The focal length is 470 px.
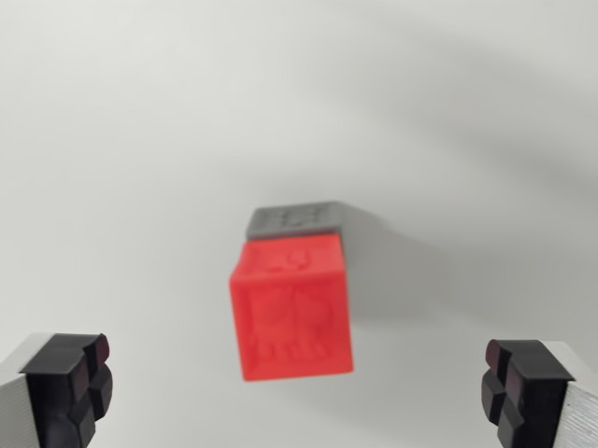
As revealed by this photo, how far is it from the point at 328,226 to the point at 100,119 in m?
0.158

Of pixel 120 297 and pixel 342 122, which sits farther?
pixel 120 297

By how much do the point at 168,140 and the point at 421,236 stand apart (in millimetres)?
174

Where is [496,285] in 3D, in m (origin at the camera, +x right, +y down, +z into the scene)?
(0.128, 0.040, 0.320)

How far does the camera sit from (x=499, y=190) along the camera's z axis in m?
0.303

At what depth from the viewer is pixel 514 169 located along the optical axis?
0.299 m

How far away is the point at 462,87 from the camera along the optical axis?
0.285 metres

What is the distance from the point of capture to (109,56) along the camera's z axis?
0.283 m

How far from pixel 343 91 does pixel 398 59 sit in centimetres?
3.7

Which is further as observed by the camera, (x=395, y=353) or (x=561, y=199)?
(x=395, y=353)

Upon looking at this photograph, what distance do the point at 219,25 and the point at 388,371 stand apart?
0.254 meters

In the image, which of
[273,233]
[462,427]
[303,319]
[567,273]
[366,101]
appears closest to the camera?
[303,319]

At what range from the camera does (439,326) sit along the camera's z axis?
32.9 centimetres

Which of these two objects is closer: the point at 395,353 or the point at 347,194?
the point at 347,194

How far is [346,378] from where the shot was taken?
1.121 feet

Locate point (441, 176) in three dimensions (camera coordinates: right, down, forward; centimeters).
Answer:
(8.6, -3.1, 30.1)

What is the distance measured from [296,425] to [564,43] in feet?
1.014

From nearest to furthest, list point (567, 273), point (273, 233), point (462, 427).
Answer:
point (273, 233)
point (567, 273)
point (462, 427)

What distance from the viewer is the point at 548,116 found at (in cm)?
28.9

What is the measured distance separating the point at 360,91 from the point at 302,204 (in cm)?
7.9

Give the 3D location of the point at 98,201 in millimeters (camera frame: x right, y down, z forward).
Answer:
(-135, -16, 308)

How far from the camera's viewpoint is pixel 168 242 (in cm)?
31.5

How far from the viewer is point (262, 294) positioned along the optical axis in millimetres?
215
